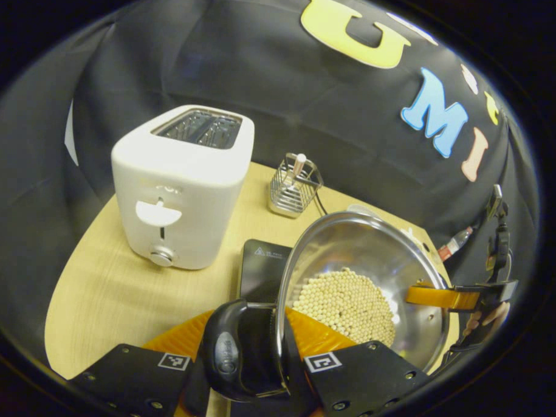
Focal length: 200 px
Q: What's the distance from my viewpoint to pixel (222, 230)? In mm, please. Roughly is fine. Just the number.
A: 205
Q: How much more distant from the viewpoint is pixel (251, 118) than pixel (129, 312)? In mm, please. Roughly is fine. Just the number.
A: 319
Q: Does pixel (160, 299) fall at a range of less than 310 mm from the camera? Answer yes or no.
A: Yes
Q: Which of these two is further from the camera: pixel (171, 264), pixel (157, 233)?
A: pixel (171, 264)
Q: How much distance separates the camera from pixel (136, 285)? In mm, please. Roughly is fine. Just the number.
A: 183
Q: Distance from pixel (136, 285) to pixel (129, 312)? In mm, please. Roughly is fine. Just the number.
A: 46
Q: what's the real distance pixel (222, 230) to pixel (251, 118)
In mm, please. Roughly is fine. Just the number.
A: 401
